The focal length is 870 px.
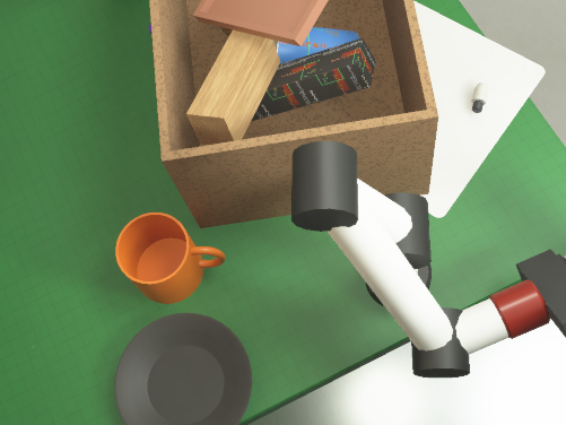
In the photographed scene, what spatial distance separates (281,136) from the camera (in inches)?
37.06

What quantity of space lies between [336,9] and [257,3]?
0.736 ft

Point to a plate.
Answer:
[183,383]

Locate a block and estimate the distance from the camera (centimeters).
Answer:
[233,88], 99.2 centimeters

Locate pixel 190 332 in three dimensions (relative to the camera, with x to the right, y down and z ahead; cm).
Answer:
(-11.6, 15.1, 109.2)

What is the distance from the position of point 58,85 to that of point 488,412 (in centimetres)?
119.7

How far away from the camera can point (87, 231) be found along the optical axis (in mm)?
1167

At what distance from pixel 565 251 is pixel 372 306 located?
24.4 centimetres

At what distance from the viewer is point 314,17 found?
983mm

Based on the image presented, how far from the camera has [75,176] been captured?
1198 millimetres

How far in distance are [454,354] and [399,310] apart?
0.093m

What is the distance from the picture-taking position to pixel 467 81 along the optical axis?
118.4cm

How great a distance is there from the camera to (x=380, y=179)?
1069mm

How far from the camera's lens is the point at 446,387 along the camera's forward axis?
6.420 feet

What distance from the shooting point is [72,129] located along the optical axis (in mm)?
1225

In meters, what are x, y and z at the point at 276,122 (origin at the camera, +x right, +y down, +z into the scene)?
(-0.009, -0.122, 1.190)
